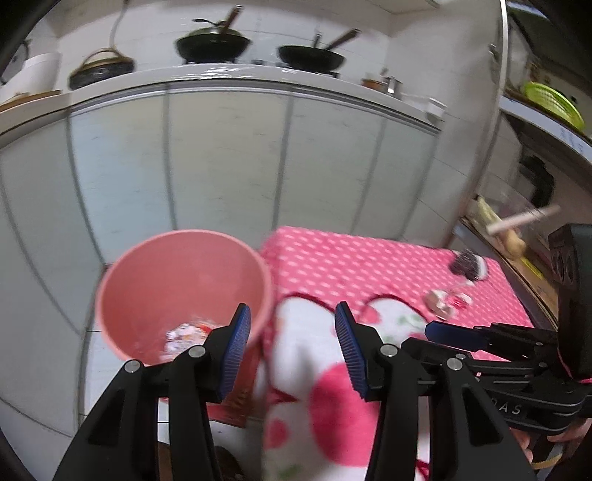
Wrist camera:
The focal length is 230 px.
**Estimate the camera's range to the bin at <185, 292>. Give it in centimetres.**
Roughly 36.4 centimetres

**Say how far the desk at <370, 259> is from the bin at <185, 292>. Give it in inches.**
Roughly 12.4 inches

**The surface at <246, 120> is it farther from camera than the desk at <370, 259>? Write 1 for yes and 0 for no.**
1

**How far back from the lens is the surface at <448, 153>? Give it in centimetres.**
Roughly 84.7 centimetres

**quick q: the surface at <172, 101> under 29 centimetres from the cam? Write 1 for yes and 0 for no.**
0

